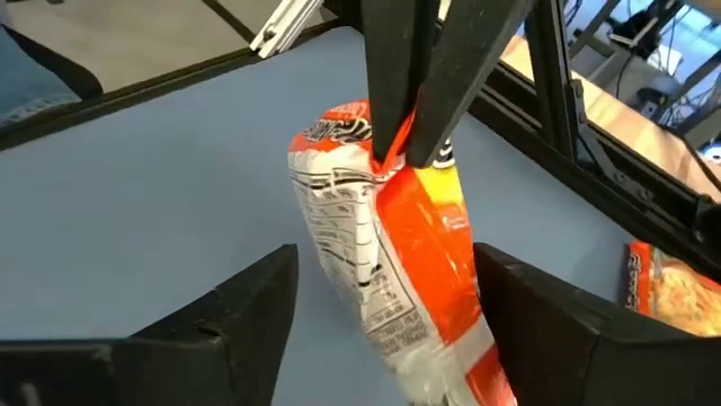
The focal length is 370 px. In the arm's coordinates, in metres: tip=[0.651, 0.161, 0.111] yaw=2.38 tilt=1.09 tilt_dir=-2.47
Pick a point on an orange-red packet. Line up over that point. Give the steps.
Orange-red packet: at (434, 271)
Where the gripper would land: (392, 265)
Offset right in the image ~ 0.000 m
Offset up in the image ~ -0.017 m
Image right, in the arm's axes = (cos(yaw), sin(yaw)) = (cos(2.38), sin(2.38)) = (-0.724, 0.690)
Image up, in the arm's axes = (-sin(yaw), cos(yaw)) = (-0.690, -0.724)
Move = offset right * image right + offset up * image up = 0.000 * (-0.724, 0.690) + (-0.017) * (-0.690, -0.724) = (0.012, 0.012) m
Goal = tip + move = (0.651, 0.161) + (0.012, 0.012) = (0.663, 0.173) m
Distance to move = sqrt(0.012**2 + 0.012**2) = 0.017 m
Lined up before the move (within 0.02 m)? 0.017 < 0.02, so yes
